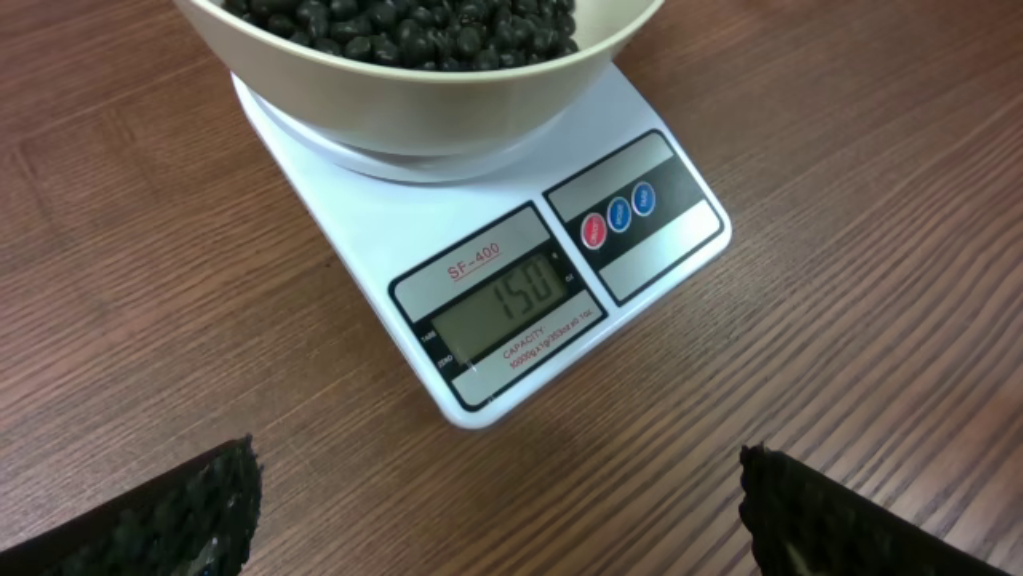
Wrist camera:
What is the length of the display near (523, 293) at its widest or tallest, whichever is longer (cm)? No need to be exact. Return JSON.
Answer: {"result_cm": 5}
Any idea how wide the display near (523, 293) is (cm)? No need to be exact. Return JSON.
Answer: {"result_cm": 2}
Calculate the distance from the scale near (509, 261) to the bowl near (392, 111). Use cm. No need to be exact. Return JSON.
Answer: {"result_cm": 8}
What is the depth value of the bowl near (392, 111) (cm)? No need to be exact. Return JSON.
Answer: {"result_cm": 14}
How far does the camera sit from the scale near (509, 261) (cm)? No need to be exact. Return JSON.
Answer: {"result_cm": 20}
